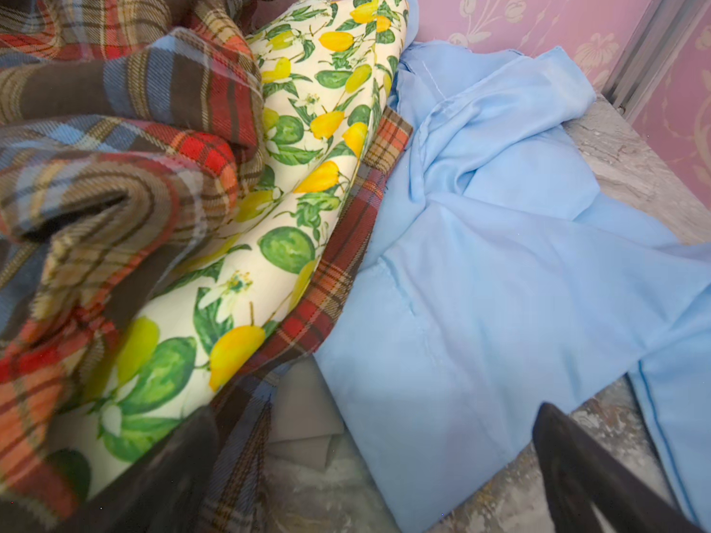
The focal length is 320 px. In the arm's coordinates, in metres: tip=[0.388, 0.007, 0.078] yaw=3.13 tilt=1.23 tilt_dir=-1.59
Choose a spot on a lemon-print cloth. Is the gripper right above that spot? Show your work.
Lemon-print cloth: pixel (327, 52)
Where the gripper would land: (366, 463)
Gap right in the picture ≈ -0.027 m
Gap up in the picture ≈ 0.209 m
Picture right, in the arm's axes = (cos(yaw), sin(yaw)) = (cos(3.13), sin(3.13)) = (-1.000, 0.012)
Picture up, in the arm's axes = (-sin(yaw), cos(yaw)) = (-0.012, -1.000)
Move = gap right * picture right + gap up * picture up = -0.027 * (-1.000, 0.012) + 0.209 * (-0.012, -1.000) = (0.024, -0.209) m
New position = tip + move = (0.388, 0.007) + (0.024, -0.209) = (0.412, -0.202) m
Length of the move = sqrt(0.024^2 + (-0.209)^2) = 0.210 m
Lined up (within 0.02 m)? 0.210 >= 0.02, so no
